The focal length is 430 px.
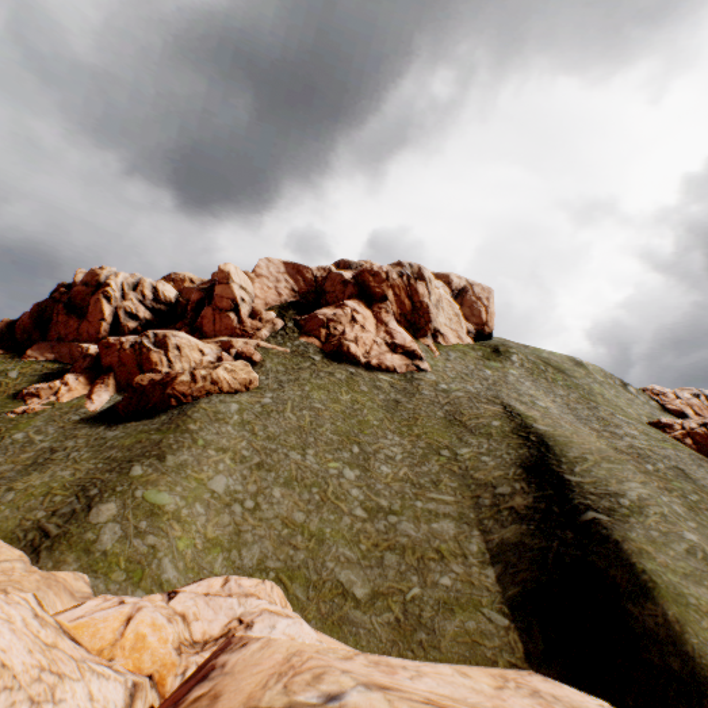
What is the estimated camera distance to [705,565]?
19.2 m

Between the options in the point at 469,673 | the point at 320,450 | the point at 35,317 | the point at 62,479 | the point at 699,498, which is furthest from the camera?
the point at 35,317

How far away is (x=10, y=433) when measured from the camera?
1207 inches

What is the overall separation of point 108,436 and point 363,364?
85.9 ft

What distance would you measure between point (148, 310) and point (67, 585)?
45.1 m

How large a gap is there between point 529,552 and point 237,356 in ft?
101

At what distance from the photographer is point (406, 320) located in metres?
57.5

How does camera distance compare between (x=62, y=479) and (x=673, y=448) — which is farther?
(x=673, y=448)

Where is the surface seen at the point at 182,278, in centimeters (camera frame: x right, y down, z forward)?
(-2422, -1049, 6032)

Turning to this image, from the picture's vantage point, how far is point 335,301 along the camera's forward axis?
56.1 metres

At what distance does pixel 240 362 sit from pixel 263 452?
46.8 ft

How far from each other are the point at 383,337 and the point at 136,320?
30.0 m

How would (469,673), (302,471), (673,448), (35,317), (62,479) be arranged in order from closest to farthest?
(469,673)
(62,479)
(302,471)
(673,448)
(35,317)

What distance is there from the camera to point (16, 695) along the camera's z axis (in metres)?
5.77

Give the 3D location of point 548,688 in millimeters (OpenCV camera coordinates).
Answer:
(4843, 8358, 10624)

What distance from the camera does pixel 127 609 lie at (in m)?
11.5

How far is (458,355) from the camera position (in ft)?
186

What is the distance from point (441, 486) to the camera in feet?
97.0

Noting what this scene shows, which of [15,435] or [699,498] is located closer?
[15,435]

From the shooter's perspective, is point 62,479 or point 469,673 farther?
point 62,479

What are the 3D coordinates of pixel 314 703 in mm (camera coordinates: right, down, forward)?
(-580, 5121, 6066)

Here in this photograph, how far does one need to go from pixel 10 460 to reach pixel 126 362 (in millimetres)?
15168

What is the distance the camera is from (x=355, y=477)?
29.4 m
